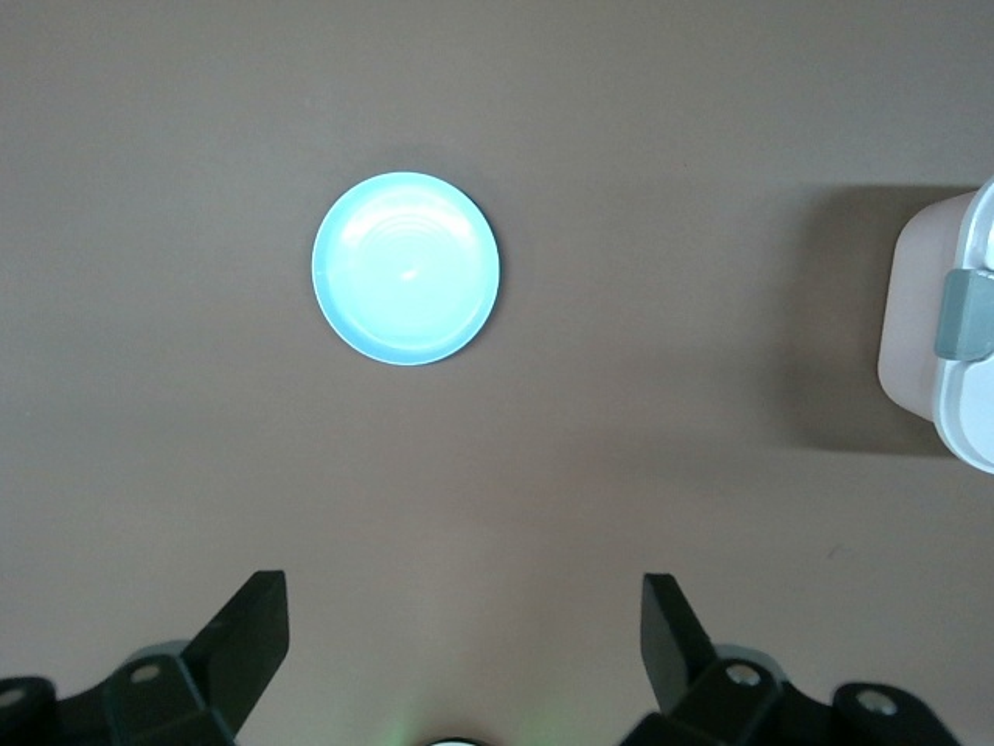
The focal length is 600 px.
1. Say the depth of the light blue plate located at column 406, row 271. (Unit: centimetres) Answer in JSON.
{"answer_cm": 59.7}
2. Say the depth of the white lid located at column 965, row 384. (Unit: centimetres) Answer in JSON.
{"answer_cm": 43.5}
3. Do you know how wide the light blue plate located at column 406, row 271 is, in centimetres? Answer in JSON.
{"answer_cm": 18.3}
